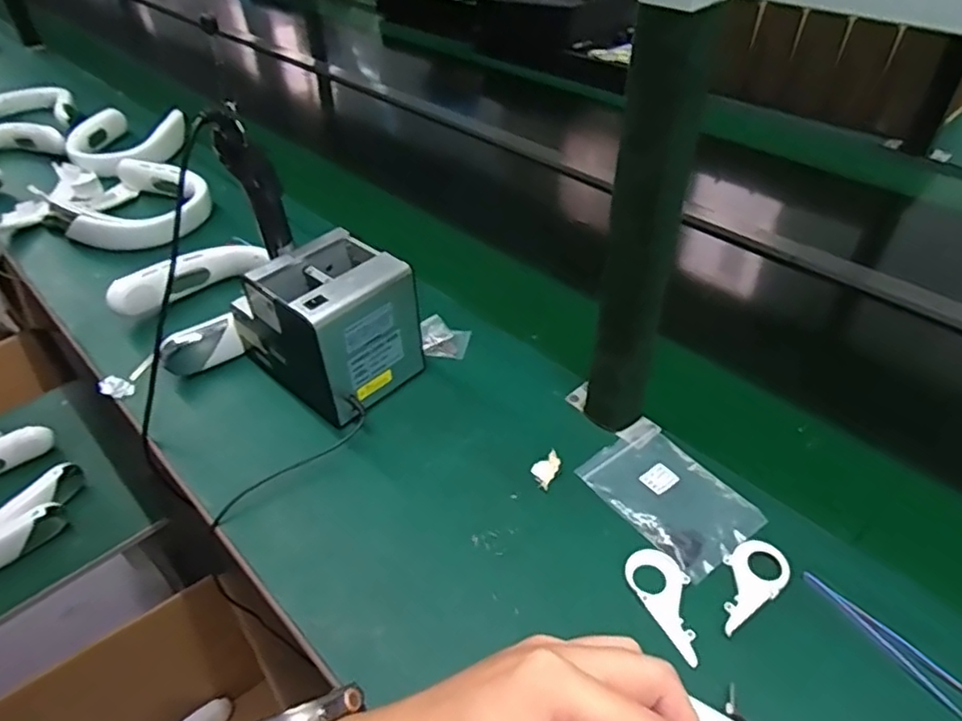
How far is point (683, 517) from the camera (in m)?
0.585
